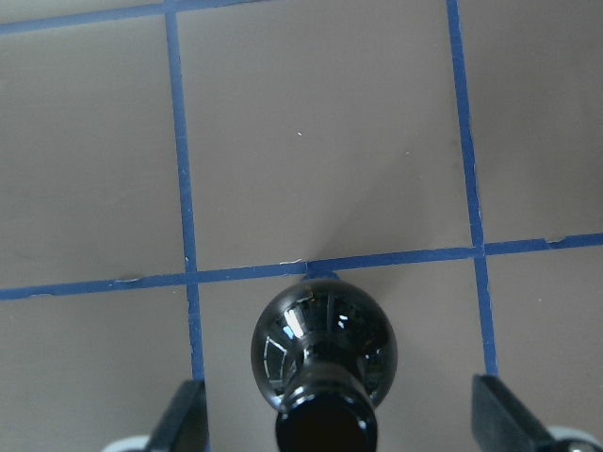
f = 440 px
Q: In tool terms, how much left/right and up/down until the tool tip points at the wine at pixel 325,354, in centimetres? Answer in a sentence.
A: Relative to where the gripper currently aims, the wine at pixel 325,354 lies 0.3 centimetres to the left and 0.5 centimetres up.
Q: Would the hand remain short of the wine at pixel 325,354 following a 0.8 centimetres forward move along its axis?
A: Yes.
